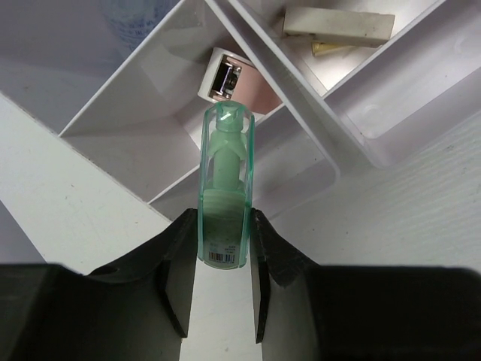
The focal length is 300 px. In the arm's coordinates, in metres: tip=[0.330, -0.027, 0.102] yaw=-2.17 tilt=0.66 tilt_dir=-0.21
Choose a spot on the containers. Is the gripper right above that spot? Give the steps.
Containers: at (289, 86)
Going straight down, the gripper lands at: (224, 216)
Offset right in the image: about 0.029 m
Offset up in the image: about 0.062 m
Image right, in the arm's axes = (cos(yaw), sin(yaw)) = (cos(-2.17), sin(-2.17)) = (-0.564, -0.826)
Image up, in the arm's axes = (-sin(yaw), cos(yaw)) = (0.826, -0.564)
Move = offset right * image right + offset up * image up = 0.029 * (-0.564, -0.826) + 0.062 * (0.826, -0.564) = (0.035, -0.059) m
Goal = tip + move = (0.330, -0.027) + (0.035, -0.059) = (0.365, -0.086) m
Distance to move = sqrt(0.035^2 + (-0.059)^2) = 0.069 m
Lined up (within 0.02 m)? 0.069 >= 0.02, so no
